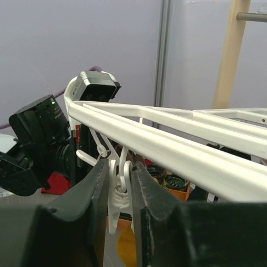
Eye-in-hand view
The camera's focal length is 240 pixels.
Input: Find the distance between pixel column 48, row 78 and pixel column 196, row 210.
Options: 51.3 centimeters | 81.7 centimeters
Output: 81.7 centimeters
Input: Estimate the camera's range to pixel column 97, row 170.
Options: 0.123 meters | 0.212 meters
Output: 0.123 meters
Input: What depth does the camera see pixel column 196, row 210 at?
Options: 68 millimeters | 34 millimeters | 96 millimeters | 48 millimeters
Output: 34 millimeters
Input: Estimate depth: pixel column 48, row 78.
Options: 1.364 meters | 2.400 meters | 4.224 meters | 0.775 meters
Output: 0.775 meters
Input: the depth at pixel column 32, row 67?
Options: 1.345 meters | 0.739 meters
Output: 0.739 meters
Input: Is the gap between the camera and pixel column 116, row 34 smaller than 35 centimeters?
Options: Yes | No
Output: No
